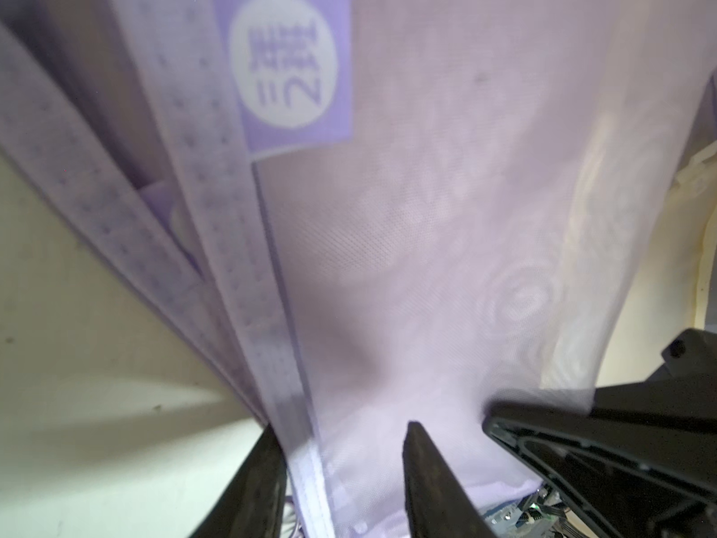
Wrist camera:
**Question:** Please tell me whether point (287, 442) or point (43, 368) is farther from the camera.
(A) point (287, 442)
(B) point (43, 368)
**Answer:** A

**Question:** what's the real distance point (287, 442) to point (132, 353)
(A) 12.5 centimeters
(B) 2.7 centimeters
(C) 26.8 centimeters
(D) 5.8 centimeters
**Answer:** D

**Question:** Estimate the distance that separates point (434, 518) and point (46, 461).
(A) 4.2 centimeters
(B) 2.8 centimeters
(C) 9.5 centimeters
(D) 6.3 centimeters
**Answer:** C

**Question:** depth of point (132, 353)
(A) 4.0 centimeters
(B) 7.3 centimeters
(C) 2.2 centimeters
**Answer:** B

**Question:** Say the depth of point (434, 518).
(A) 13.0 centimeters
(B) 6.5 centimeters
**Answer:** B

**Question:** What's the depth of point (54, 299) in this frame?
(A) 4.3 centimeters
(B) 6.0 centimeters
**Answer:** B

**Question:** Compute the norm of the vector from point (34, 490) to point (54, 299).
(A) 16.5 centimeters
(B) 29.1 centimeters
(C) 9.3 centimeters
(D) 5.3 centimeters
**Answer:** D

